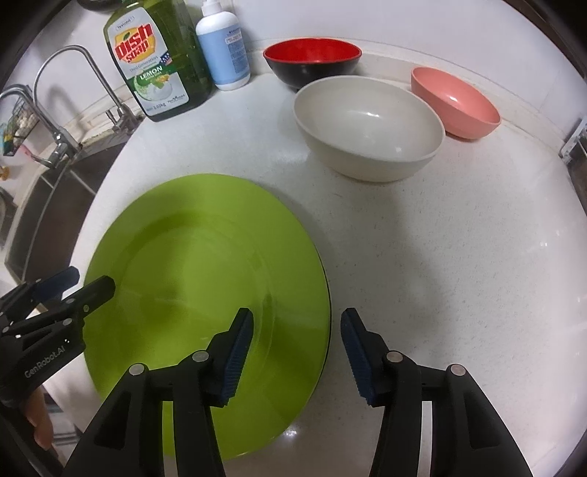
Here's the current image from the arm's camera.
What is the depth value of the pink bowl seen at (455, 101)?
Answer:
around 19.5 cm
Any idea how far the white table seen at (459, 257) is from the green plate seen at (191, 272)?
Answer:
around 20.4 cm
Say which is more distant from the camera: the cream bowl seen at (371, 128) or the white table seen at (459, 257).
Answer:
the cream bowl
